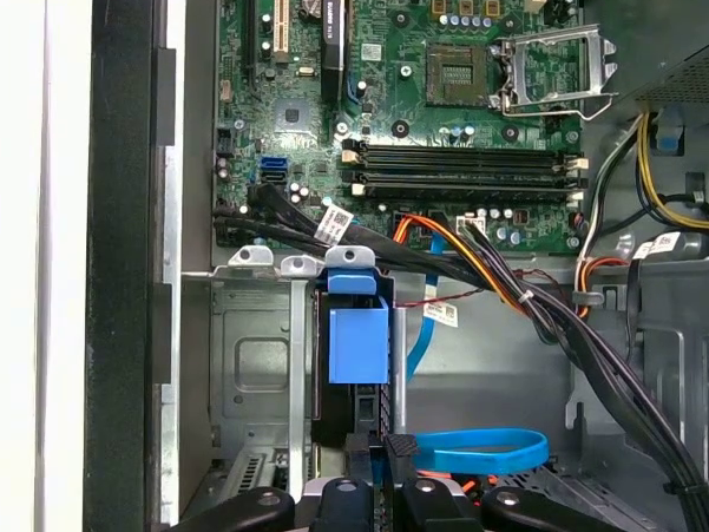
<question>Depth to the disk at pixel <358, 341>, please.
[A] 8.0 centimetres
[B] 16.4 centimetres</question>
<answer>[B]</answer>
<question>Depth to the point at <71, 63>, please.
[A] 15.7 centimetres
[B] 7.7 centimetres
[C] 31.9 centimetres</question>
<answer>[C]</answer>
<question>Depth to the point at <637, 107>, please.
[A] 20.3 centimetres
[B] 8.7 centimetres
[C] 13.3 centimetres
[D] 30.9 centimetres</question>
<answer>[D]</answer>
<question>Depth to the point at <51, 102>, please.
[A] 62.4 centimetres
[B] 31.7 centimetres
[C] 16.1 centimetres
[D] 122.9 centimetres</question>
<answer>[B]</answer>
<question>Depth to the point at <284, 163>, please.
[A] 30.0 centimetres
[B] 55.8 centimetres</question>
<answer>[A]</answer>
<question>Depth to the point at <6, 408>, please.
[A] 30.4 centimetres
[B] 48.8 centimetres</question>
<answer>[A]</answer>
